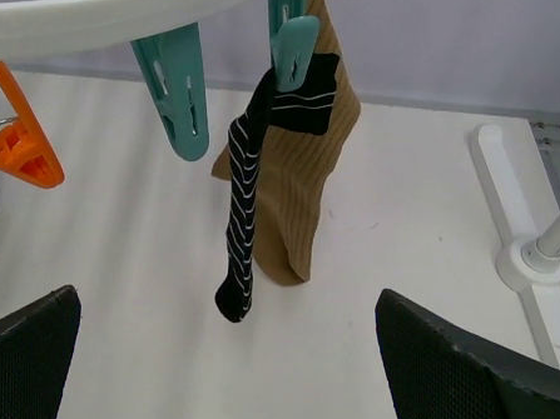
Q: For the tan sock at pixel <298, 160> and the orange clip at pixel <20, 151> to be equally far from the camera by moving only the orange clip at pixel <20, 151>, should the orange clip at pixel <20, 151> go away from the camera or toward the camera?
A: Away from the camera.
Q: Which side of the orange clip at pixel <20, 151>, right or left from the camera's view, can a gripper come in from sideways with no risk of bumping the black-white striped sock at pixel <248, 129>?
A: Left.
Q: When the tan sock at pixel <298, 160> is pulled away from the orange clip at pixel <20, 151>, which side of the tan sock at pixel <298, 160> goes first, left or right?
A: Right.
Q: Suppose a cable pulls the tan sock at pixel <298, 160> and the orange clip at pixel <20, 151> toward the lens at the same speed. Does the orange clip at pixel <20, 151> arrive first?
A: Yes.
